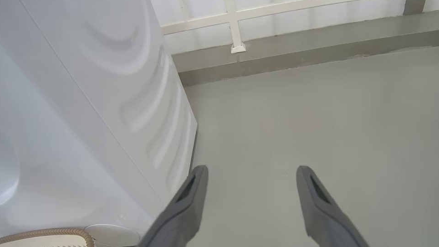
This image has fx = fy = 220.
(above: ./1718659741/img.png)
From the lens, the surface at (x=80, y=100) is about 0.304 m away.
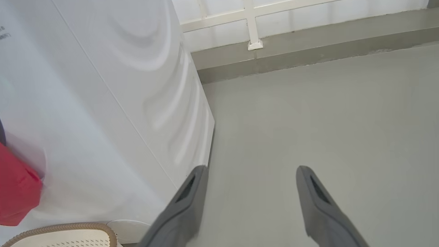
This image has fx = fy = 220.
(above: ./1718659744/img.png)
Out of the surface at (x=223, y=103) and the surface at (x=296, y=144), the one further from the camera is the surface at (x=223, y=103).
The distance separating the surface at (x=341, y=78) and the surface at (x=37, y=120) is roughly 0.853 m.
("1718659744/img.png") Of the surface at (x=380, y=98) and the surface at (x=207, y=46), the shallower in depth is the surface at (x=380, y=98).
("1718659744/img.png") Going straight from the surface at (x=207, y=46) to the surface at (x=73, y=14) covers 0.905 m.
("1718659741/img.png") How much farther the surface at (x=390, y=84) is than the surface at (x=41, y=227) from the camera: 0.269 m.
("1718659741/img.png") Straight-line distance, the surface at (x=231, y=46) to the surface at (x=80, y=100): 0.840 m.
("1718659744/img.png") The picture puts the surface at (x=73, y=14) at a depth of 0.272 m.
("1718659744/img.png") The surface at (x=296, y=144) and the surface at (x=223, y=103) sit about 0.365 m from each other.
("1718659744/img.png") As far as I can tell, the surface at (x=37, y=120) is 0.284 m from the camera.
